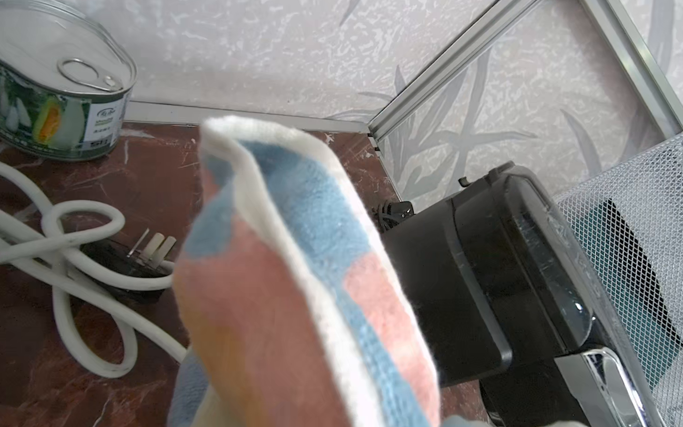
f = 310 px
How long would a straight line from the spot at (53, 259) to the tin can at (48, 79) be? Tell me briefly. The distance from the spot at (53, 259) to the tin can at (48, 79) is 10.0 centimetres.
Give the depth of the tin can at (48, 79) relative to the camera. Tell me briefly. The range from the camera to the tin can at (48, 79) is 21.3 centimetres.
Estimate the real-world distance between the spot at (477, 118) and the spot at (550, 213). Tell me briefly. From the spot at (477, 118) to the spot at (550, 213) it is 40.8 centimetres.
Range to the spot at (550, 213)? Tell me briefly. From the lens, the spot at (550, 213) is about 18.3 centimetres away.
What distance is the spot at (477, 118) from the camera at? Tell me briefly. The spot at (477, 118) is at a depth of 54.2 centimetres.
